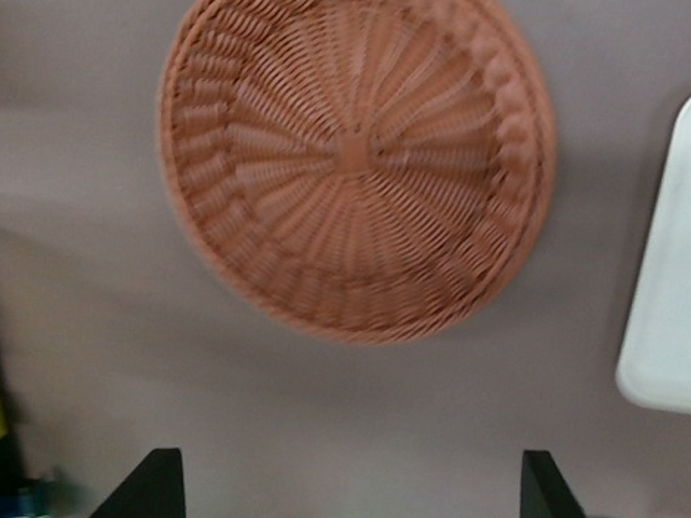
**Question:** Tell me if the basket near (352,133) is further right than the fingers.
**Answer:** No

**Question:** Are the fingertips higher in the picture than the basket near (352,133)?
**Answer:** No

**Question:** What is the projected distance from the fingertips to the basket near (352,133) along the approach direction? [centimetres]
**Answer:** 29.9 cm

